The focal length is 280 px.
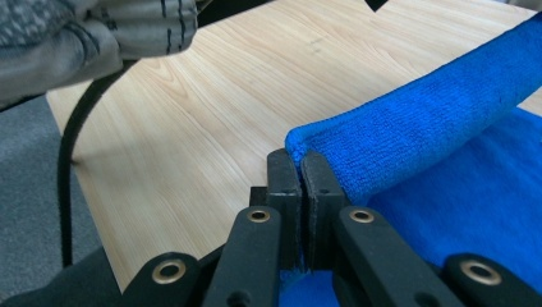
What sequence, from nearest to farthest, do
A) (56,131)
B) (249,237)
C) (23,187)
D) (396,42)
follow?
(249,237), (396,42), (23,187), (56,131)

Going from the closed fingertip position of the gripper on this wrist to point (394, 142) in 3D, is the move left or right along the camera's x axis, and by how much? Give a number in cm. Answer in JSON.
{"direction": "right", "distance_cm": 5.0}

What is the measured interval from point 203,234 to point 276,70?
21.4 centimetres

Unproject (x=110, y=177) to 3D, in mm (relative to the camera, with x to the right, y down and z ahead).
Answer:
(-141, 21, 244)

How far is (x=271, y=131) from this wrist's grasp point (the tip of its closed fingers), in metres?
0.159

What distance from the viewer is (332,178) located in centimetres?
8.4

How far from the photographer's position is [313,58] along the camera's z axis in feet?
1.141

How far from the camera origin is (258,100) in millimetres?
301

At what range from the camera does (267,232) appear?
0.207 feet

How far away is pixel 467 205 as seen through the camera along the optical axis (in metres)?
0.203

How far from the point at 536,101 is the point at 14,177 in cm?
144.6

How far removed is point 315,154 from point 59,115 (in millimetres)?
320

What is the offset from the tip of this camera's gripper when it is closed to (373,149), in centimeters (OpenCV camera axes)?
(3.9, -0.8, 1.5)

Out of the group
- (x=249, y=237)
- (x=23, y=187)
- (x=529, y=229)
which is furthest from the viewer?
(x=23, y=187)

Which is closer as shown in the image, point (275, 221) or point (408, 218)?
point (275, 221)

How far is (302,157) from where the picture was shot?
0.340ft

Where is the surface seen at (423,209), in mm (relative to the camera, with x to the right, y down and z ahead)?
(113, 41, 203)

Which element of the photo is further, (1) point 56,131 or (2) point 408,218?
(1) point 56,131

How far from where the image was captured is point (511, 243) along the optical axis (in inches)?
7.23

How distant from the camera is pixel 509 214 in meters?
0.197

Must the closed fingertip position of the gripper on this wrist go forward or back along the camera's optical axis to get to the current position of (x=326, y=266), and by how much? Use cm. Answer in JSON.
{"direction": "back", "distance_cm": 3.5}

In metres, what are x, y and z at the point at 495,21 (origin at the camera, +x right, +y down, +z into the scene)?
(0.312, -0.183, 0.383)

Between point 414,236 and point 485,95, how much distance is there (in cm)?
9.9

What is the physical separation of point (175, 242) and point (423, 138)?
174 millimetres

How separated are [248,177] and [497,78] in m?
0.185

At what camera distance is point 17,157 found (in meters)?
1.094

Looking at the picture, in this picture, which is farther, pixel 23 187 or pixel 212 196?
pixel 23 187
